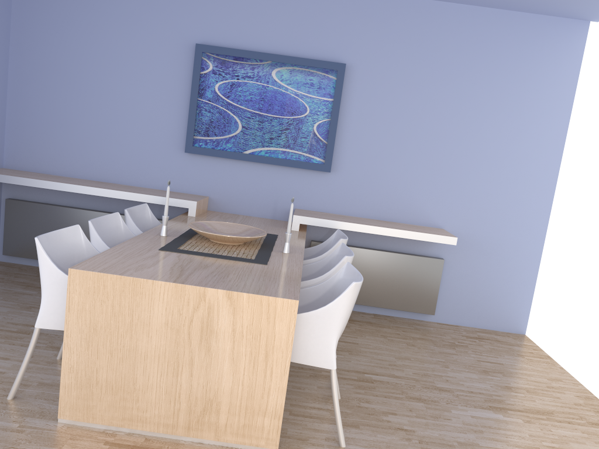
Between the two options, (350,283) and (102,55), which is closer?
(350,283)

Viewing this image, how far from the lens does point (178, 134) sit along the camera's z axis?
4.46 m

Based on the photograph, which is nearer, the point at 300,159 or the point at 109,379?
the point at 109,379

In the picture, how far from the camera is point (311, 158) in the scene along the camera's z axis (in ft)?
14.4

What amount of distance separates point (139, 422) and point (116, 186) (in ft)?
8.24

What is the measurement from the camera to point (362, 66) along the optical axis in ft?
14.2

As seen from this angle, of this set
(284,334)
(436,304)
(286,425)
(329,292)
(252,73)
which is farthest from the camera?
(436,304)

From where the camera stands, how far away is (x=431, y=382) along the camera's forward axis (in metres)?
3.33

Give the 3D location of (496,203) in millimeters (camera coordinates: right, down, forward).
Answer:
(1699, -184, 4465)

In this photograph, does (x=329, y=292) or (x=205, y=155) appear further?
(x=205, y=155)

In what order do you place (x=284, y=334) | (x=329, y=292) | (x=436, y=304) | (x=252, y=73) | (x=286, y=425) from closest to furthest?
(x=284, y=334) → (x=286, y=425) → (x=329, y=292) → (x=252, y=73) → (x=436, y=304)

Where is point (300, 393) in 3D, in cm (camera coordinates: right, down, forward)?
(0, 96, 294)

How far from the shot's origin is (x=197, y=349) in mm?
2269

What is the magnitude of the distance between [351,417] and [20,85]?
3.86m

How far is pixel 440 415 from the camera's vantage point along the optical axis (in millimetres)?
2893

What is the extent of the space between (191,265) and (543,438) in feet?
6.88

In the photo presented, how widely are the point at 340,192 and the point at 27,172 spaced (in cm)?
269

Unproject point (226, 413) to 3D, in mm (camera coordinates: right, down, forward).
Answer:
(-327, 839, 2308)

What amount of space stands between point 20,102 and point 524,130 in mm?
4303

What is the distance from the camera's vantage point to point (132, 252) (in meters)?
2.67

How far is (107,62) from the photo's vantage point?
4394 millimetres

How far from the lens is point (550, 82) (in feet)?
14.1

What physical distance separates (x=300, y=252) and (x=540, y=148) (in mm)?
2466
